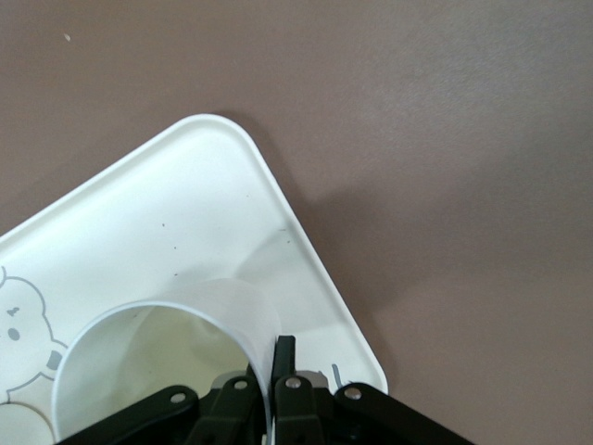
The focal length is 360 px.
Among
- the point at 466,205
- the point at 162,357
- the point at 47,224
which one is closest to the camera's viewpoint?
the point at 162,357

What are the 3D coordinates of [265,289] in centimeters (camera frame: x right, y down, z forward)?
(-2.1, 4.2, 22.8)

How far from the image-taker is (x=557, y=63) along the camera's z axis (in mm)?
194

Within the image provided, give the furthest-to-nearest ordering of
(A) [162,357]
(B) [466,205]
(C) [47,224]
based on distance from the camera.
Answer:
1. (C) [47,224]
2. (B) [466,205]
3. (A) [162,357]

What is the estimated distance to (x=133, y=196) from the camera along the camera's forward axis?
227 millimetres

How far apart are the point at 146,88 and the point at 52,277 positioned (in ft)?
0.472

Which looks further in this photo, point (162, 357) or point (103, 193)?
point (103, 193)

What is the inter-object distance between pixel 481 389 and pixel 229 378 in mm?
183

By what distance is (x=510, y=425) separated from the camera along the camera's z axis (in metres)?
0.230

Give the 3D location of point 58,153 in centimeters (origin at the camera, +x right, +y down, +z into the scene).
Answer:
(-15.5, -4.6, 23.0)

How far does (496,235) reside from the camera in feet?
0.694

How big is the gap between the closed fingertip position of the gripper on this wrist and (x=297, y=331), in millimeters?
68

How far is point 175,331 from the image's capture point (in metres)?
0.202

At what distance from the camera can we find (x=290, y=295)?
0.745 feet

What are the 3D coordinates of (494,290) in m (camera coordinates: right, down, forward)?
(0.119, 0.041, 0.217)

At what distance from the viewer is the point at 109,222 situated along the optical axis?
9.12 inches

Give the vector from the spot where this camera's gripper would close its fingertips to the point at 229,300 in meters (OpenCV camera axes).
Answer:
(-0.021, -0.024, 0.001)

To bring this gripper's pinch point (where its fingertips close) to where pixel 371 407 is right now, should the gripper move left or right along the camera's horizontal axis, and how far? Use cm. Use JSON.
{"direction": "right", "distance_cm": 3.2}

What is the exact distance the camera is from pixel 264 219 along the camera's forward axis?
0.221 m

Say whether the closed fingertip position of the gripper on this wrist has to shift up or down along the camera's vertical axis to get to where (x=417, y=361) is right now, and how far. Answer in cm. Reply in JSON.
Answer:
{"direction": "down", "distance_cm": 2.8}

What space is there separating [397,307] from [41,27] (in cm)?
27.9

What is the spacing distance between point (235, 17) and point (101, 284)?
19.0 centimetres

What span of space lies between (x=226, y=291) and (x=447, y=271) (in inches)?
5.21

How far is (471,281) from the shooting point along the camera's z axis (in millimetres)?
217

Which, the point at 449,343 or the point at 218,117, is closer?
the point at 218,117

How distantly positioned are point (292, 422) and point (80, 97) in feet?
0.751

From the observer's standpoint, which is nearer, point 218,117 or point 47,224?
point 218,117
